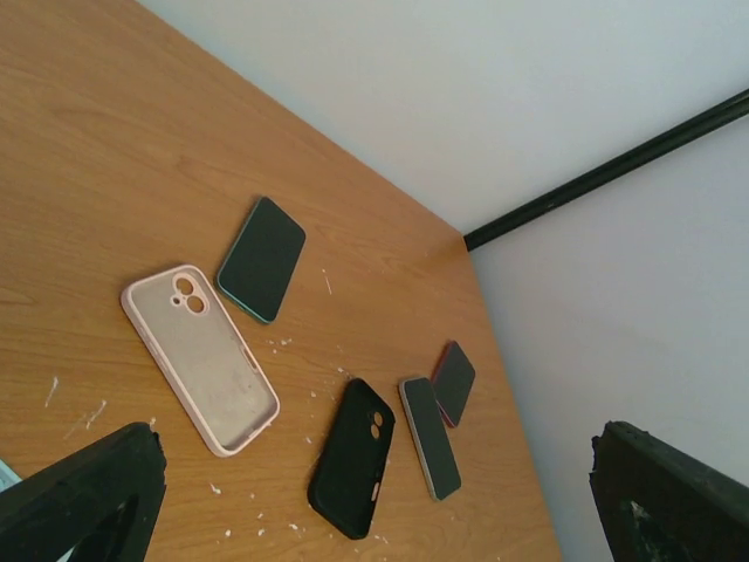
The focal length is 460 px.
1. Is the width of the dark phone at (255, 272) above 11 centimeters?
No.
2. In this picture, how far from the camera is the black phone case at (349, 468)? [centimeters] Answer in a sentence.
In this image, the depth of the black phone case at (349, 468) is roughly 44.3 centimeters.
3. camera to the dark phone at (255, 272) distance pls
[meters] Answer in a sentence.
In camera coordinates, the dark phone at (255, 272) has a depth of 0.450 meters.
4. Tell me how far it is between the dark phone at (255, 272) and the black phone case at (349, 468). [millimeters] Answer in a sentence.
The dark phone at (255, 272) and the black phone case at (349, 468) sit about 212 millimeters from each other.
